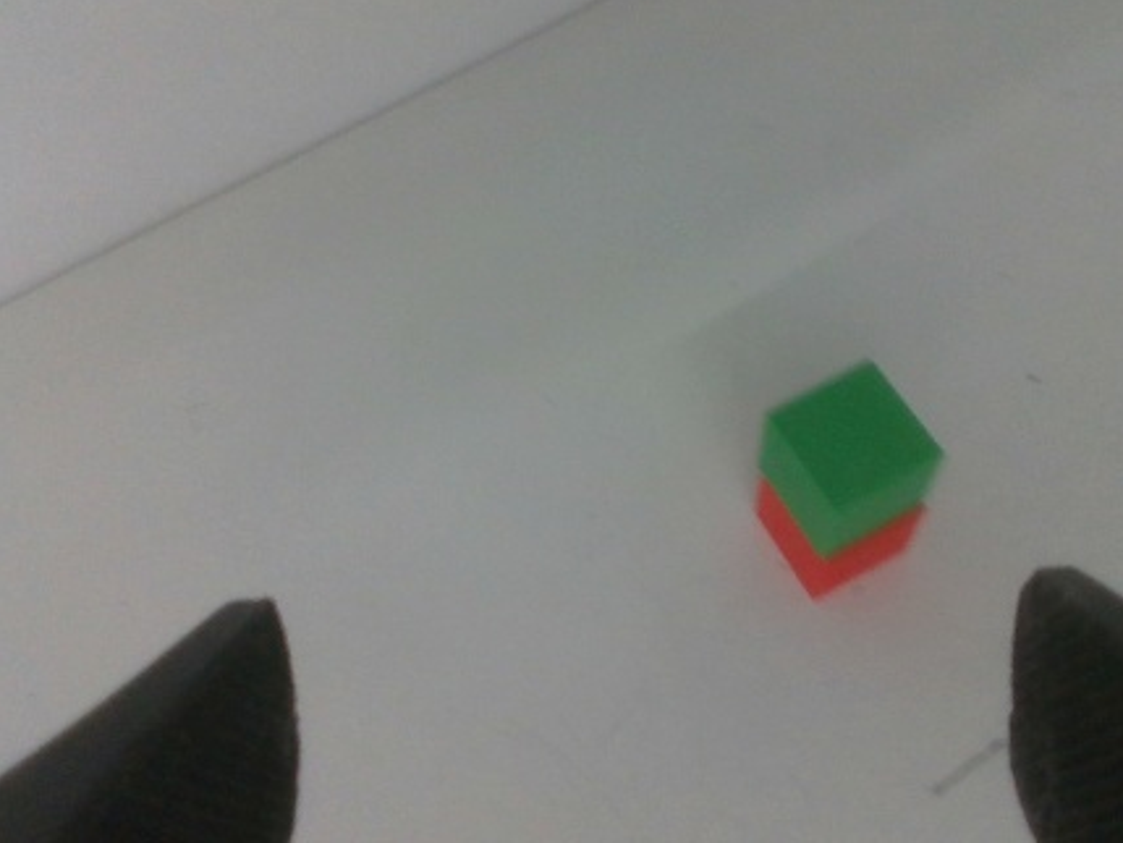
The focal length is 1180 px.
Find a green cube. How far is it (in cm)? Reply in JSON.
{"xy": [852, 454], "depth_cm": 43.9}
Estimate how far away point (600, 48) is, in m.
0.718
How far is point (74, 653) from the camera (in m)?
0.543
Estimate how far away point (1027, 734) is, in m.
0.116
